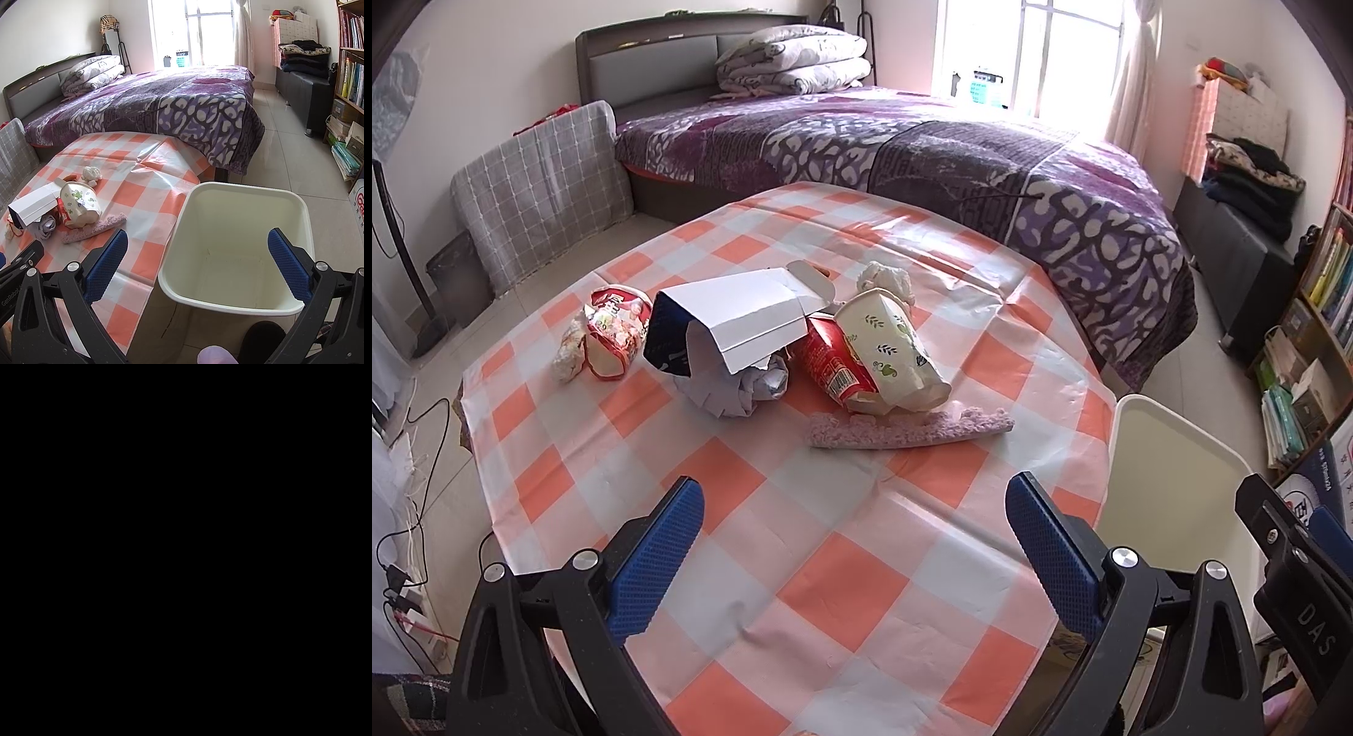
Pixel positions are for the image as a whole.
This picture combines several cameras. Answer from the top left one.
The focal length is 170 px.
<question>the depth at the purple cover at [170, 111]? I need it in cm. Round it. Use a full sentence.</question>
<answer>The camera is separated from the purple cover at [170, 111] by 53 centimetres.</answer>
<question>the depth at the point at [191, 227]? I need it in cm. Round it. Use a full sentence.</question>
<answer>The camera is separated from the point at [191, 227] by 33 centimetres.</answer>
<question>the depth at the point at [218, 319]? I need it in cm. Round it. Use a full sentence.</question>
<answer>The camera is separated from the point at [218, 319] by 32 centimetres.</answer>
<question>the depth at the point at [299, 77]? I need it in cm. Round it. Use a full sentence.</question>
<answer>The camera is separated from the point at [299, 77] by 87 centimetres.</answer>
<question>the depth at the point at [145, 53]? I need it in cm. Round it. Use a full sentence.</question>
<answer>The camera is separated from the point at [145, 53] by 214 centimetres.</answer>
